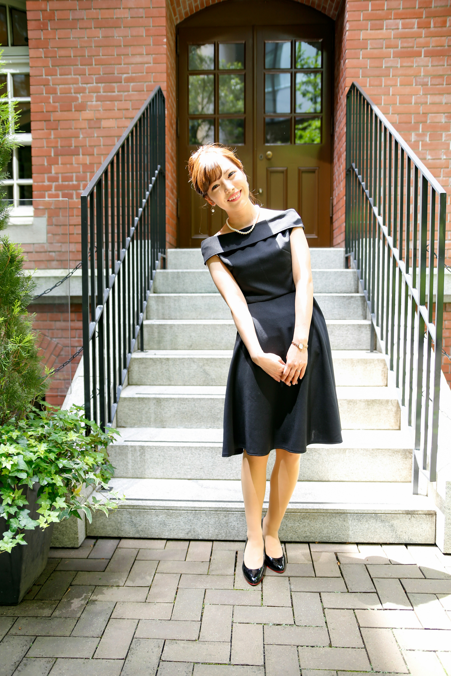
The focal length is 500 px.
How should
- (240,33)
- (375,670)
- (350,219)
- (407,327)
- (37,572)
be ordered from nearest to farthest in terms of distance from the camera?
(375,670) → (37,572) → (407,327) → (350,219) → (240,33)

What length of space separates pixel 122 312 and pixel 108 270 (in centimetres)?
42

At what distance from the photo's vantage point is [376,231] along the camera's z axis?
302 centimetres

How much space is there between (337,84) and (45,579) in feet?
14.5

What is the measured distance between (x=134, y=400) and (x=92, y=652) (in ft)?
4.44

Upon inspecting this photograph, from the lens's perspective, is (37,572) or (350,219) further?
(350,219)

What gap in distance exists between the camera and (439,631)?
1.71m

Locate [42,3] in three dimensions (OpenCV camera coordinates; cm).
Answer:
(-151, -276, 413)

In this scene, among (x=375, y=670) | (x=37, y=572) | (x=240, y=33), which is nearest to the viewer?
(x=375, y=670)

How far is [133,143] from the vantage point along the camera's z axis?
123 inches

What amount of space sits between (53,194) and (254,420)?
3.26 m

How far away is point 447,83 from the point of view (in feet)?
13.2

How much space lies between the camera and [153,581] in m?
2.01

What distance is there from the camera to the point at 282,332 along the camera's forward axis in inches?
75.0

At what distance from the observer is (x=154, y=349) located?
329cm

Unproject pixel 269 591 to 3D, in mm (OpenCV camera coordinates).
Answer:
(172, 984, 1946)

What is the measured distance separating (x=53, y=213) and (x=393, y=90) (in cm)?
287

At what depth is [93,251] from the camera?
2398mm

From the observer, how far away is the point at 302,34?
15.0 feet

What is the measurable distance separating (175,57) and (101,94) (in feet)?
3.00

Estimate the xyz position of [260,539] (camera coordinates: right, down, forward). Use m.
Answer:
(0.14, 0.82, 2.05)

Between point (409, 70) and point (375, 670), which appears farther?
point (409, 70)
